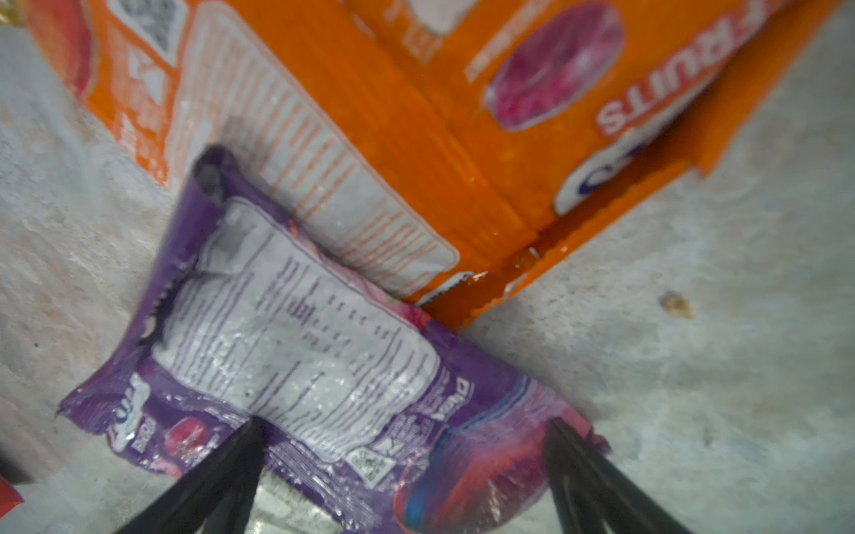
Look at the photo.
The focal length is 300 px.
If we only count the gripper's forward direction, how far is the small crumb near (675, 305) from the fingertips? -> 0.3 in
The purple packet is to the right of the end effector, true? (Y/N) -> N
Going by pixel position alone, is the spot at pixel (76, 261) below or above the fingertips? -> above
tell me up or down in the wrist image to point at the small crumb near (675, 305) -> up
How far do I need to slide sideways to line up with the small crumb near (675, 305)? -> 3.0 in to the right
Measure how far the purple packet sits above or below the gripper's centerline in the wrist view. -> 1.1 in up
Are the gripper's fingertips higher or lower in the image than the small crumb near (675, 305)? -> lower
